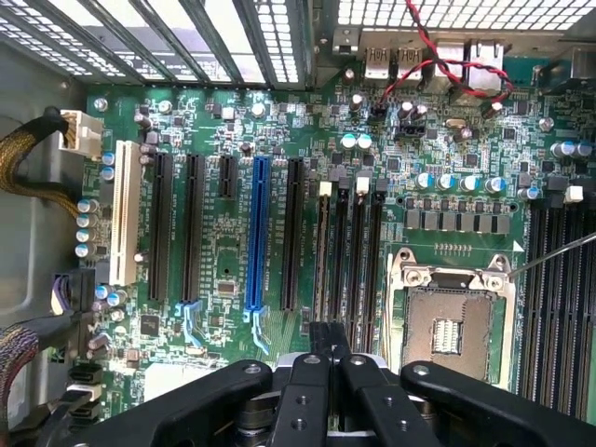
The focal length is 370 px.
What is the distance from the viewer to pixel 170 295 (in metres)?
0.228

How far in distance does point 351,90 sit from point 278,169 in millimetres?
64

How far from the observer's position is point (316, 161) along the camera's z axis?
22.2cm

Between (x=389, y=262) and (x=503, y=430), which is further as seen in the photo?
(x=389, y=262)

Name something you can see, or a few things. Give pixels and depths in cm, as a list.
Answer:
- open cpu socket (453,327): 21.7 cm

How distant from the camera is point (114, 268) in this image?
0.215m

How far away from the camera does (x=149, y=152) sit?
219mm

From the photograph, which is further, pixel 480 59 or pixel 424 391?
pixel 480 59

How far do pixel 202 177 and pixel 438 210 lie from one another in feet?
0.469

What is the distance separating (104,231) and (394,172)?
18.3 cm

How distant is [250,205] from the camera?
8.86 inches

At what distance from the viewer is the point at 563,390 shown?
0.696 feet

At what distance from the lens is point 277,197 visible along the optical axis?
0.224m

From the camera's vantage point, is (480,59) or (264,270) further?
(264,270)

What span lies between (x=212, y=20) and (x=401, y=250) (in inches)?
6.10

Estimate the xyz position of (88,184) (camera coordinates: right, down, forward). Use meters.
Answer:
(-0.132, -0.027, 0.231)

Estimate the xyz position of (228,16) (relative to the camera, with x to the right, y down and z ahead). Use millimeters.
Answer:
(-28, -86, 147)

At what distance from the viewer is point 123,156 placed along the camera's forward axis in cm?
21.3
